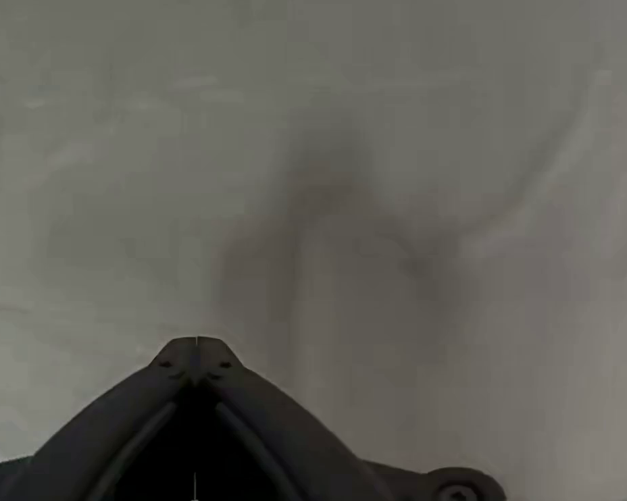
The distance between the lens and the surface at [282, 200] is 23 centimeters.
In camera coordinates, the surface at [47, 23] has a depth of 28 centimeters.
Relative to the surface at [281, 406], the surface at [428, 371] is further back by 13 centimeters.
